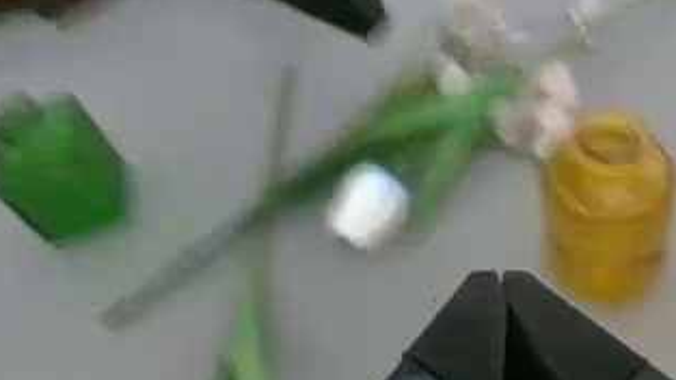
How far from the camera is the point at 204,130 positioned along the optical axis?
489 mm

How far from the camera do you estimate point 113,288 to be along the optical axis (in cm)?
42.7

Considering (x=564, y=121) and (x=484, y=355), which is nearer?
(x=484, y=355)

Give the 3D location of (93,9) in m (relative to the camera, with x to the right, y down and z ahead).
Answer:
(-0.200, -0.150, 0.613)

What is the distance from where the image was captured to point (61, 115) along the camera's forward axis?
1.390 ft

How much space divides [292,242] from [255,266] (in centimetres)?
2.4

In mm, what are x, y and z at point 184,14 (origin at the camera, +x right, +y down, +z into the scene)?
(-119, -140, 577)

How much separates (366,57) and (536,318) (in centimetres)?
42.5

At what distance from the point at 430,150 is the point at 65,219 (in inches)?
8.68

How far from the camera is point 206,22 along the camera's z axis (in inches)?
22.21

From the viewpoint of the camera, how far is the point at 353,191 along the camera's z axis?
391mm

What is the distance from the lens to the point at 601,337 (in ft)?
0.255

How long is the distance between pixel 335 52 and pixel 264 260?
0.563 feet

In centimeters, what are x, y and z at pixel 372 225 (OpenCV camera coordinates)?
(2.0, 2.0, 38.9)

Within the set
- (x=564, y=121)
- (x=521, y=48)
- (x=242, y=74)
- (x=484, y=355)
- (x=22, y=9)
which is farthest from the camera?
(x=22, y=9)

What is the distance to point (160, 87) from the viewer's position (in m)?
0.529

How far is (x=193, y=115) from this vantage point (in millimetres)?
501

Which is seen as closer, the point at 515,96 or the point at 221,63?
the point at 515,96

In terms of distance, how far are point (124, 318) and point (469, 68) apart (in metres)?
0.259

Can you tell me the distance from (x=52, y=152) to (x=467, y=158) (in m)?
0.232

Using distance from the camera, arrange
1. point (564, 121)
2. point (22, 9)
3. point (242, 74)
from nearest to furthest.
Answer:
point (564, 121) < point (242, 74) < point (22, 9)

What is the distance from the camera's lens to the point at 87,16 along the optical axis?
0.611 metres
